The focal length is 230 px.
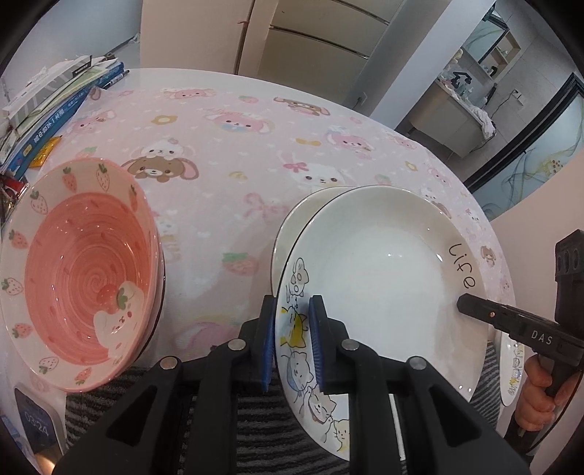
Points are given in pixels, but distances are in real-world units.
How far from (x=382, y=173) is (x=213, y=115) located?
25.9 cm

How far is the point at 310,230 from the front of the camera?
0.127 metres

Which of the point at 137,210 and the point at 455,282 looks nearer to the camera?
the point at 137,210

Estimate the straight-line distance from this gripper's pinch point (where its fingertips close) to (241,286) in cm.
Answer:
6.2

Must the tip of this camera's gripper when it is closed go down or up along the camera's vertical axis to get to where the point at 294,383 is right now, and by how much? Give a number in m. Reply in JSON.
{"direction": "down", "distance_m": 0.035}

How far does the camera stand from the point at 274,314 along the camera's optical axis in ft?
0.333

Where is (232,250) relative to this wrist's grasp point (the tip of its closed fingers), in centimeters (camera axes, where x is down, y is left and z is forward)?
(-2.9, 5.0, 5.8)

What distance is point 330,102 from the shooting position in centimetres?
36.7

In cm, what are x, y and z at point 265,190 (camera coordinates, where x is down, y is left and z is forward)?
(-5.5, 2.6, 22.7)

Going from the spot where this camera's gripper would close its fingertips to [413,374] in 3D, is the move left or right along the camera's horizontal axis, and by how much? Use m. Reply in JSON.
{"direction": "right", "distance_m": 0.042}

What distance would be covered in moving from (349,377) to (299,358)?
4.9 cm

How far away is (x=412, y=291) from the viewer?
0.166 meters

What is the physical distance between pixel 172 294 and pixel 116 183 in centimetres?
9.7

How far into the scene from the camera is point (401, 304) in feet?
0.525

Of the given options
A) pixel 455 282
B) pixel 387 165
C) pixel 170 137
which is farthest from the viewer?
pixel 387 165

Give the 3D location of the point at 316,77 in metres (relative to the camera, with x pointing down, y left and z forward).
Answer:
(-0.875, -0.133, 0.937)

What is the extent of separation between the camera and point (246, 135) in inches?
10.05

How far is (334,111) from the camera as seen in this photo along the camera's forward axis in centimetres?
35.3

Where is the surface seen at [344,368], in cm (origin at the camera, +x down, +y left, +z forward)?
(4.4, -1.9, 7.0)

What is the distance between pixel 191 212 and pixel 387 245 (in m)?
0.173

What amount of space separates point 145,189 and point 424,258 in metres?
0.273

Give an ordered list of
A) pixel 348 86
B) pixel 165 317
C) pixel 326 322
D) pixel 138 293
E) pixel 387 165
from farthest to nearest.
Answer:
pixel 348 86
pixel 387 165
pixel 165 317
pixel 138 293
pixel 326 322

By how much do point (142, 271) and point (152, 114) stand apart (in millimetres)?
245

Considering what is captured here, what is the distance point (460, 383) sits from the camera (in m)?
0.127

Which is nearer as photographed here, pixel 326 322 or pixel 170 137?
pixel 326 322

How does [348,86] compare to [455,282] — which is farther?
[348,86]

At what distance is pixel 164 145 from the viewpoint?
0.211 m
